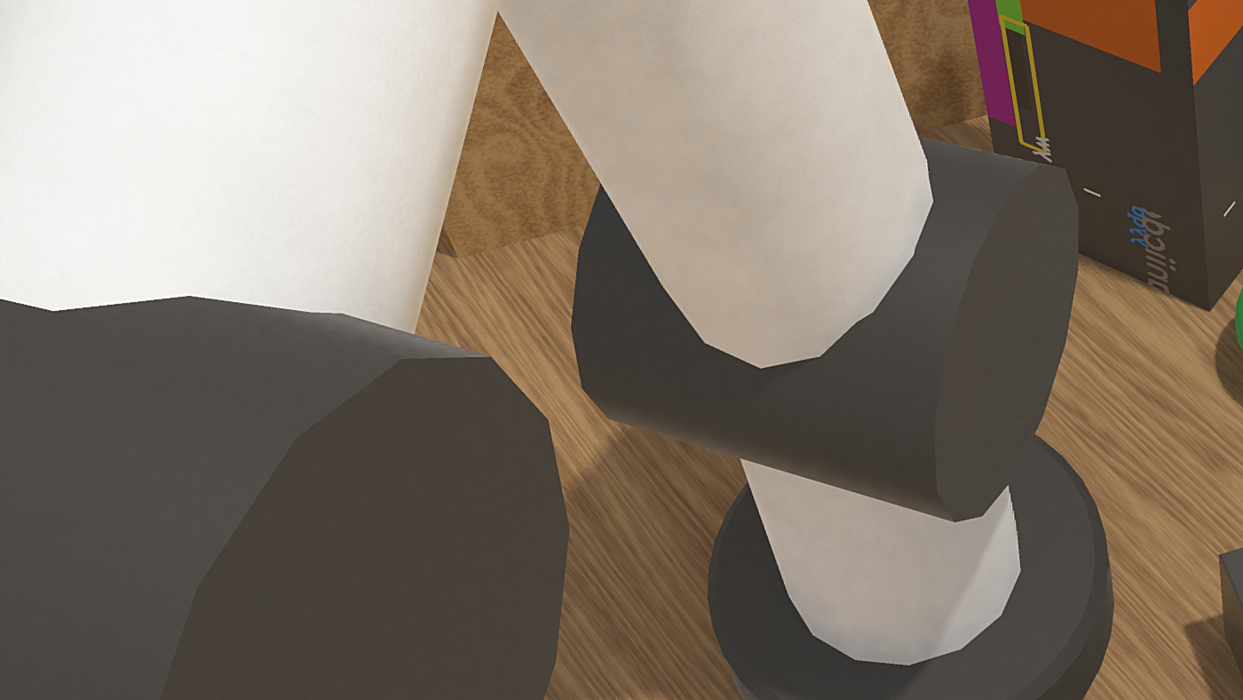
[INFO] the spot at pixel 1226,335 ↔ the spot at pixel 904,640 distance (centimeters): 19.5
[INFO] straight-line distance the spot at pixel 1030,607 to the spot at pixel 667,57 (centimeters): 33.0
[INFO] line length the spot at pixel 634,129 to the spot at pixel 110,276 (centimeters): 23.2
[INFO] the spot at pixel 745,551/the spot at pixel 634,129 closer to camera: spot at pixel 634,129
[INFO] the spot at pixel 1030,607 depth (centimeters): 78.9
